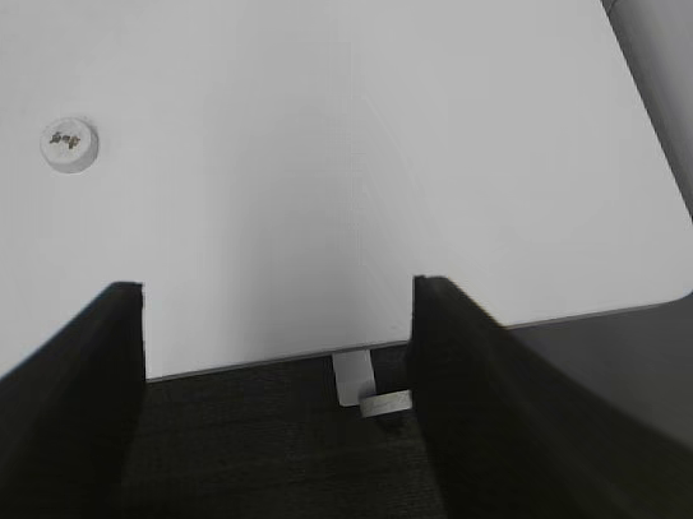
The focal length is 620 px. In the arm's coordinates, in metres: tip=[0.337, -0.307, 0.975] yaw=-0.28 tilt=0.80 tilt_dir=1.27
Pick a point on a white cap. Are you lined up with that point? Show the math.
White cap: at (68, 140)
Going straight down, the gripper lands at: (262, 424)
Error right in the picture ≈ -0.115 m
Error up in the picture ≈ 0.142 m
Picture right, in the arm's axes = (cos(yaw), sin(yaw)) = (cos(-0.28), sin(-0.28)) = (0.961, -0.276)
Picture up, in the arm's axes = (-sin(yaw), cos(yaw)) = (0.276, 0.961)
Move = error right * picture right + error up * picture up = -0.115 * (0.961, -0.276) + 0.142 * (0.276, 0.961) = (-0.071, 0.168) m
Goal = tip + move = (0.337, -0.307) + (-0.071, 0.168) = (0.266, -0.139) m
Distance to move = sqrt((-0.071)^2 + 0.168^2) = 0.182 m
Lined up (within 0.02 m)? 0.182 >= 0.02, so no
